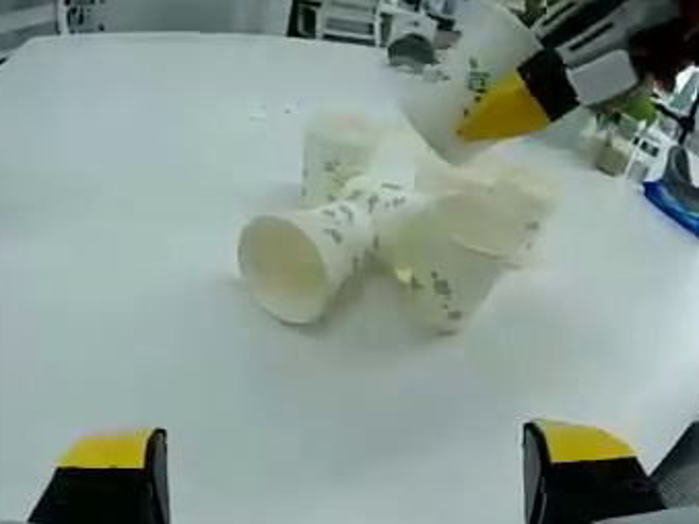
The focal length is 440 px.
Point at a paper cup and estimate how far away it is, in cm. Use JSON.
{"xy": [297, 258], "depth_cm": 27.2}
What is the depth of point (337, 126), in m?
0.375
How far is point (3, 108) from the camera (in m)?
0.466
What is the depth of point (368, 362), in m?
0.275
